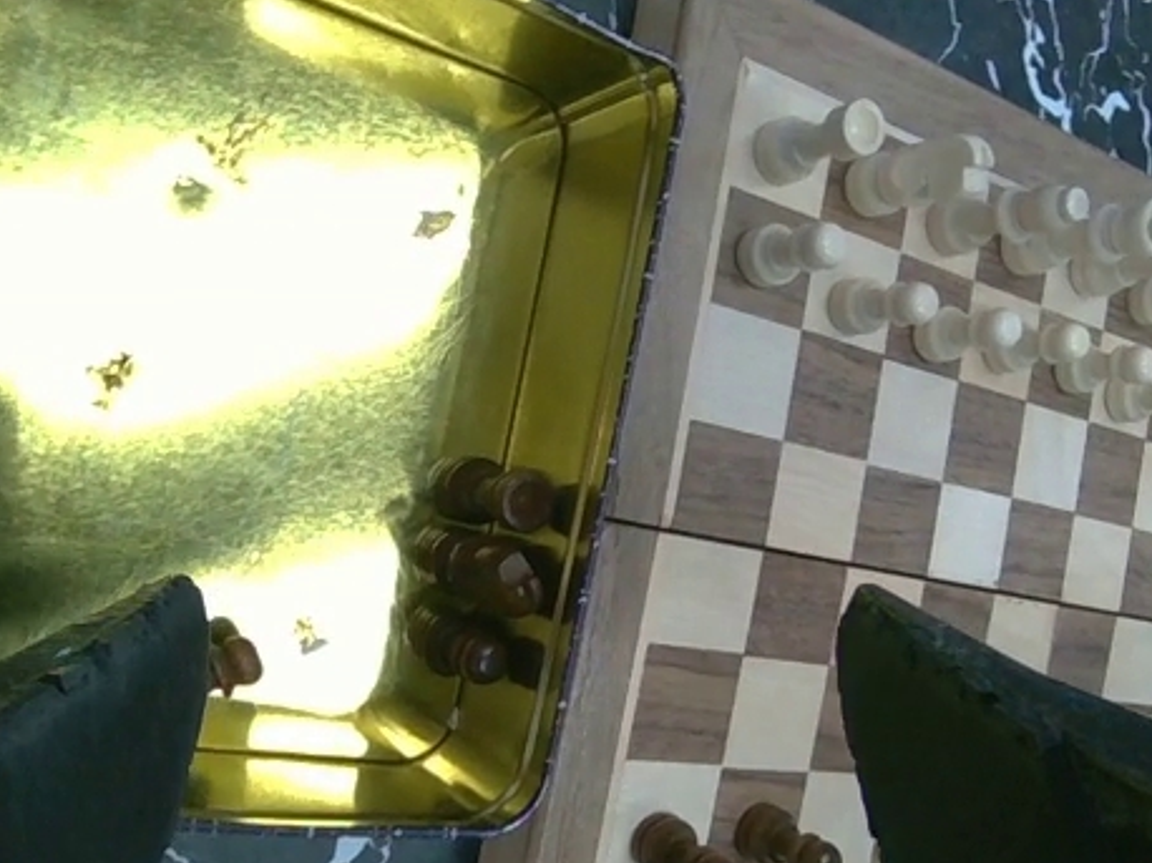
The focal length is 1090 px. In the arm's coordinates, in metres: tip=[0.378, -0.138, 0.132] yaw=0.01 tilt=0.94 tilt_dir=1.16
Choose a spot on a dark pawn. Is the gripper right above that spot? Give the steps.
Dark pawn: at (670, 854)
Spot straight below the gripper: (288, 533)
Gap right in the picture ≈ 0.086 m
Gap up in the picture ≈ -0.081 m
Picture right, in the arm's axes = (cos(yaw), sin(yaw)) = (cos(0.01), sin(0.01)) = (1.000, 0.010)
Picture up, in the arm's axes = (-sin(yaw), cos(yaw)) = (-0.010, 1.000)
Move = gap right × picture right + gap up × picture up = 0.086 × (1.000, 0.010) + (-0.081) × (-0.010, 1.000) = (0.087, -0.080) m
Goal = tip + move = (0.378, -0.138) + (0.087, -0.080) = (0.465, -0.218) m
Distance to move = √(0.087² + (-0.080)²) = 0.118 m
Lined up (within 0.02 m)? 0.118 ≥ 0.02, so no
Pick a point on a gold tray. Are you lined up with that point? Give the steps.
Gold tray: at (144, 189)
Spot straight below the gripper: (288, 533)
Gap right in the picture ≈ -0.030 m
Gap up in the picture ≈ 0.074 m
Picture right, in the arm's axes = (cos(yaw), sin(yaw)) = (cos(0.01), sin(0.01)) = (1.000, 0.010)
Picture up, in the arm's axes = (-sin(yaw), cos(yaw)) = (-0.010, 1.000)
Move = gap right × picture right + gap up × picture up = -0.030 × (1.000, 0.010) + 0.074 × (-0.010, 1.000) = (-0.031, 0.074) m
Goal = tip + move = (0.378, -0.138) + (-0.031, 0.074) = (0.347, -0.064) m
Distance to move = √((-0.031)² + 0.074²) = 0.080 m
Lined up (within 0.02 m)? 0.080 ≥ 0.02, so no
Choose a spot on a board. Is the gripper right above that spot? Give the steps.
Board: at (833, 466)
Spot straight below the gripper: (288, 533)
Gap right in the picture ≈ 0.142 m
Gap up in the picture ≈ 0.014 m
Picture right, in the arm's axes = (cos(yaw), sin(yaw)) = (cos(0.01), sin(0.01)) = (1.000, 0.010)
Picture up, in the arm's axes = (-sin(yaw), cos(yaw)) = (-0.010, 1.000)
Move = gap right × picture right + gap up × picture up = 0.142 × (1.000, 0.010) + 0.014 × (-0.010, 1.000) = (0.142, 0.015) m
Goal = tip + move = (0.378, -0.138) + (0.142, 0.015) = (0.520, -0.123) m
Distance to move = √(0.142² + 0.015²) = 0.143 m
Lined up (within 0.02 m)? 0.143 ≥ 0.02, so no
